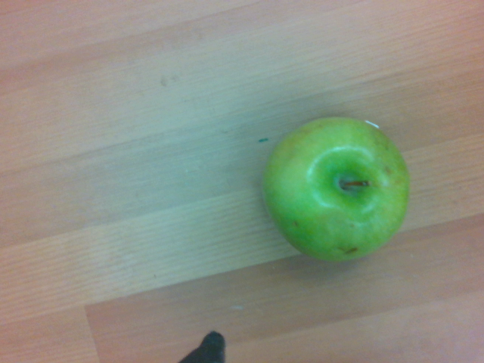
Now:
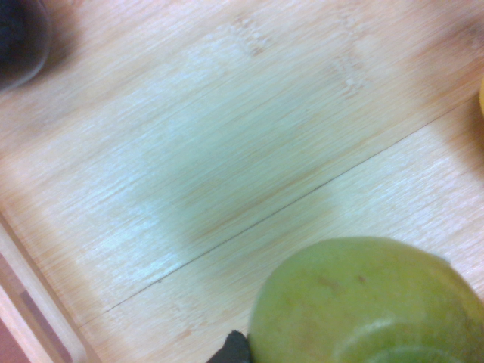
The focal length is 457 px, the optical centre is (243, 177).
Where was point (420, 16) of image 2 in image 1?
out of view
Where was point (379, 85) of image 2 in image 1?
out of view
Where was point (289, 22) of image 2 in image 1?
out of view
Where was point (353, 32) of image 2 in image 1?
out of view
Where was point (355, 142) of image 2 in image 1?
out of view
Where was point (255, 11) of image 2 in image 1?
out of view
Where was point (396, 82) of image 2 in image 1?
out of view
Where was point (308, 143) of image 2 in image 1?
out of view
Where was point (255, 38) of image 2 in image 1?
out of view
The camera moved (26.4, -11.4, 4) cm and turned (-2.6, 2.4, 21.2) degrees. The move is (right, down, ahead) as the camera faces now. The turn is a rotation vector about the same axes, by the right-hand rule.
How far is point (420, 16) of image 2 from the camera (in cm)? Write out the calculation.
In image 1: out of view, so can't triangulate
Estimated depth ≈ 19.7 cm
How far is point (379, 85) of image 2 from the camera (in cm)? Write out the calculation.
In image 1: out of view, so can't triangulate
Estimated depth ≈ 19.9 cm
